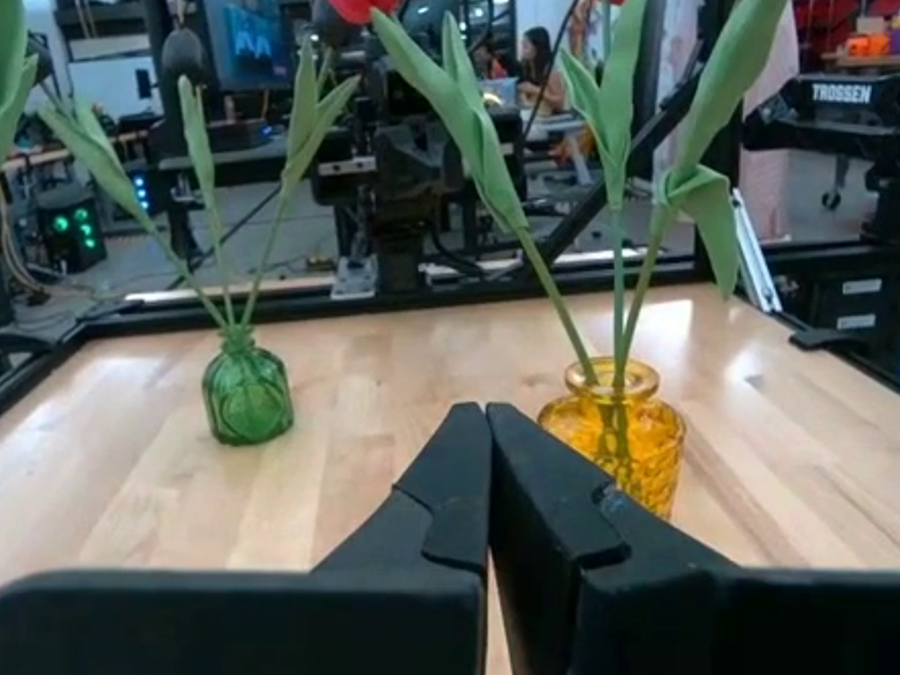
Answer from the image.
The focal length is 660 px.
If the left half of the photo were blacked out, could you still see the green vase?
no
Pulling the green vase to centre it in the picture: is the trailing edge its right or left side?
left
